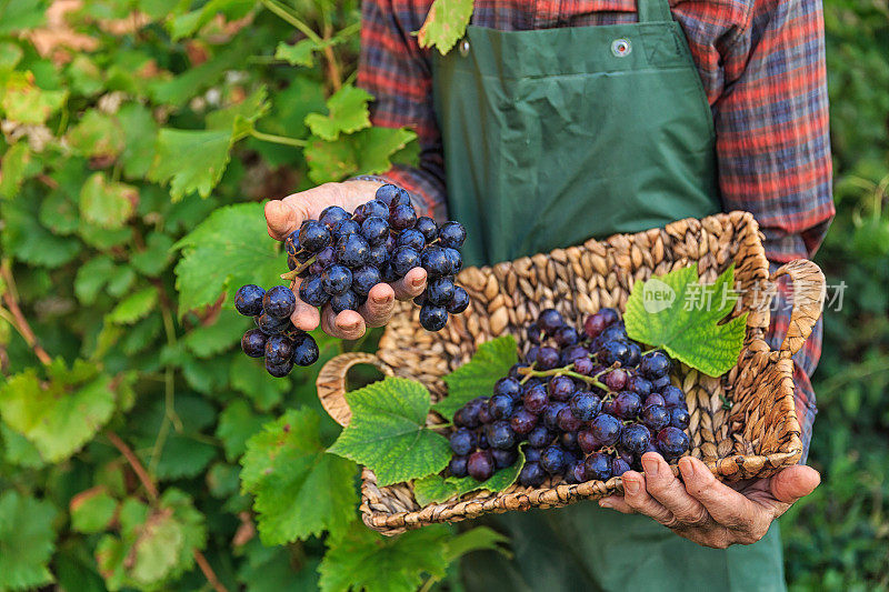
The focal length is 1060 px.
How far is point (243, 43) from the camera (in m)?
1.17
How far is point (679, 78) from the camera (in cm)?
85.3
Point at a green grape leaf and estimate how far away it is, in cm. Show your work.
Position in the image: (297, 481)
Edge pixels: (275, 421), (317, 535)
Span in the image = √((317 − 275)² + (535 − 421)²) = 121 px
Actual span ≈ 10.8 cm
Depth = focal length × actual span / span in the image = 1060 × 10.8 / 121 = 94.6 cm
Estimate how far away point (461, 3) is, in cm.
86.6
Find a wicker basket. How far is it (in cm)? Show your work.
Position in the image: (576, 297)
Edge pixels: (327, 408), (820, 310)
Span in the image = √((820 − 327)² + (408 − 310)²) = 503 px
Actual span ≈ 41.3 cm
Depth = focal length × actual span / span in the image = 1060 × 41.3 / 503 = 87.0 cm
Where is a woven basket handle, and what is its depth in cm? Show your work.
Position in the image: (802, 301)
Edge pixels: (796, 352), (806, 259)
Span in the image = √((806 − 796)² + (352 − 259)²) = 94 px
Actual span ≈ 6.9 cm
Depth = focal length × actual span / span in the image = 1060 × 6.9 / 94 = 77.8 cm
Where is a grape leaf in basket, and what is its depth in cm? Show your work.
Position in the image: (688, 319)
Edge pixels: (630, 293), (742, 343)
Span in the image = √((742 − 630)² + (343 − 293)²) = 123 px
Actual span ≈ 10.0 cm
Depth = focal length × actual span / span in the image = 1060 × 10.0 / 123 = 86.2 cm
